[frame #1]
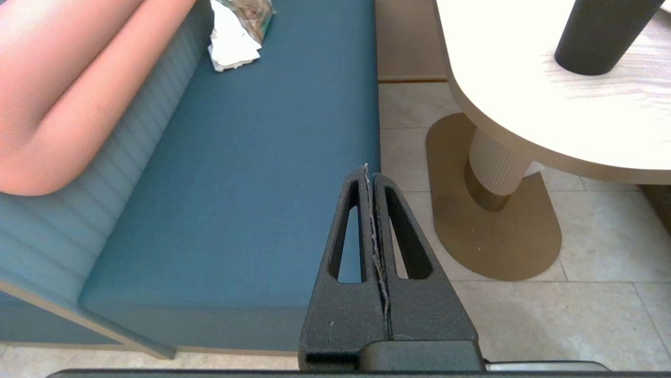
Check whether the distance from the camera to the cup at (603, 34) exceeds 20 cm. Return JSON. {"answer": true}
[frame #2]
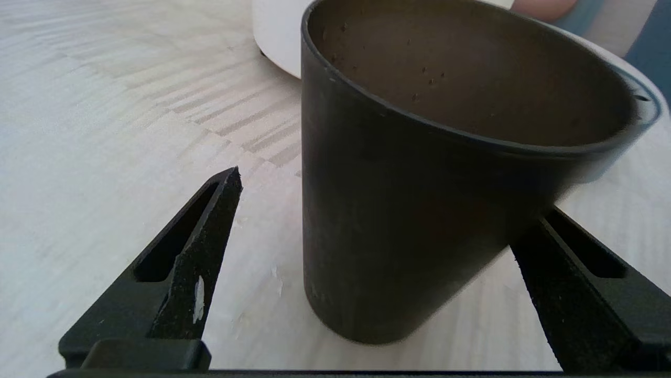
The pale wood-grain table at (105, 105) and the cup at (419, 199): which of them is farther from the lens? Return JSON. {"answer": "pale wood-grain table"}
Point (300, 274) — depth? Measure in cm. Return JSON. {"answer_cm": 16.1}
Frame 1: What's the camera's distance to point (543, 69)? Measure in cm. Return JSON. {"answer_cm": 38.5}
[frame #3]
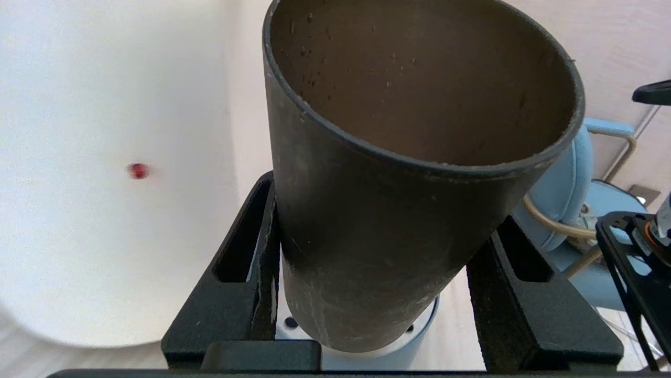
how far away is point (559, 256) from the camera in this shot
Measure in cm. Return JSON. {"answer_cm": 73.1}
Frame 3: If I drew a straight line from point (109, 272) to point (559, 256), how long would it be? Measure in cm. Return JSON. {"answer_cm": 82.5}
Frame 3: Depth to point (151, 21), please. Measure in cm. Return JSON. {"answer_cm": 11.7}
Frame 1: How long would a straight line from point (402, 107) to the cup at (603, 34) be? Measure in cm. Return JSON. {"answer_cm": 122.4}
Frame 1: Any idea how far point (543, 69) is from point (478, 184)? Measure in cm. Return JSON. {"answer_cm": 75.2}
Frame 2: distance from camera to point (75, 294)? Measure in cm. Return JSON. {"answer_cm": 14.1}
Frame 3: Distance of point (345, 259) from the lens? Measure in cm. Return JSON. {"answer_cm": 10.5}
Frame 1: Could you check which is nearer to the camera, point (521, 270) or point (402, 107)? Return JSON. {"answer": "point (521, 270)"}
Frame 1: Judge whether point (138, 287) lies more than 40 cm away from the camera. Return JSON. {"answer": true}
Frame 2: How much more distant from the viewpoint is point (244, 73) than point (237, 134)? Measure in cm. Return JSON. {"answer_cm": 5.2}
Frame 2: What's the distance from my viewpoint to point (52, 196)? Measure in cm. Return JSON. {"answer_cm": 17.2}
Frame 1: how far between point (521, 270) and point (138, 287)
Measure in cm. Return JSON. {"answer_cm": 98.2}
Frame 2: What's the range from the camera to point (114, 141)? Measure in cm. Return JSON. {"answer_cm": 20.6}
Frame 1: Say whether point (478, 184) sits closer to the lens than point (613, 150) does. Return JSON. {"answer": false}
